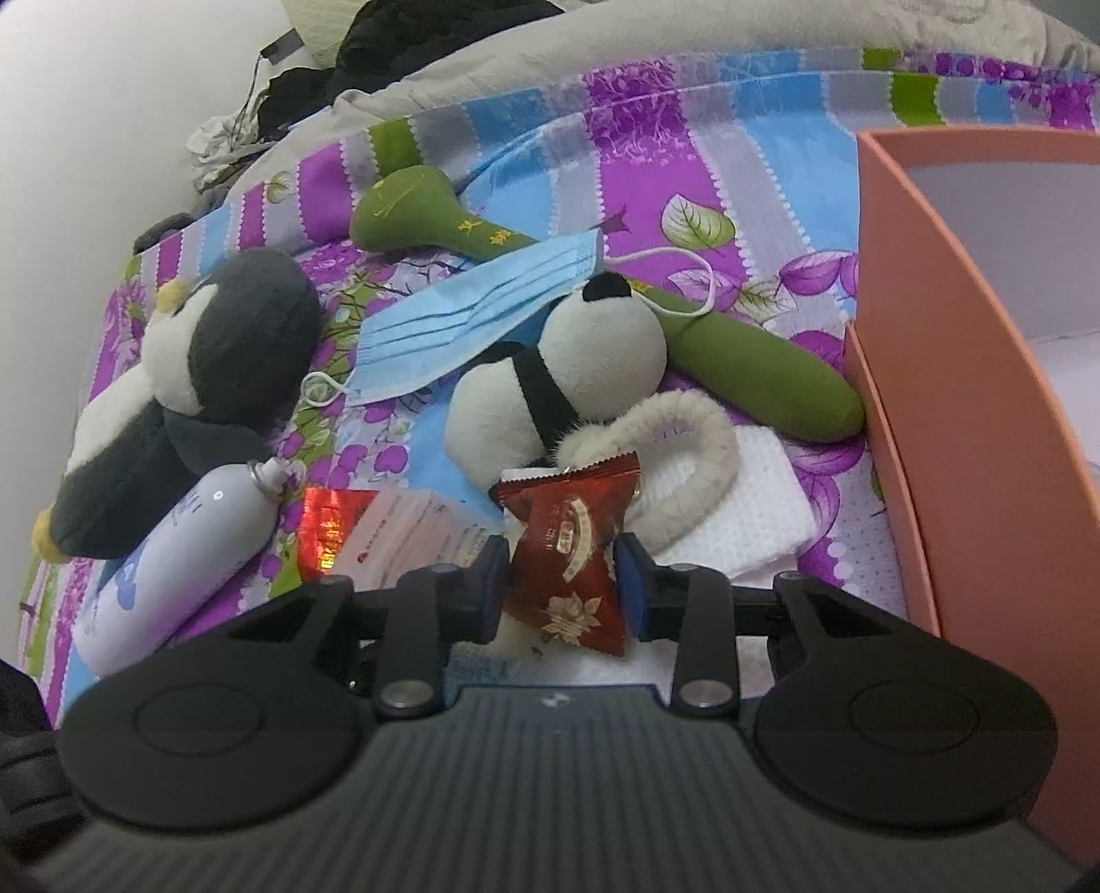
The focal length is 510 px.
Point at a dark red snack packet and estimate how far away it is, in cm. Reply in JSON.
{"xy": [563, 593], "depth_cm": 14.5}
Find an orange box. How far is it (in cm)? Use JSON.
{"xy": [975, 333], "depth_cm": 8.2}
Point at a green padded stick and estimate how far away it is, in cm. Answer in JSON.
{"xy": [792, 392], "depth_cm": 19.3}
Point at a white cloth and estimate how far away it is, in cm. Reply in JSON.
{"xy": [609, 32], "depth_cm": 37.3}
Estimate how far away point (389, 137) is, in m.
0.436
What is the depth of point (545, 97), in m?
0.392
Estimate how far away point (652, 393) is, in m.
0.207
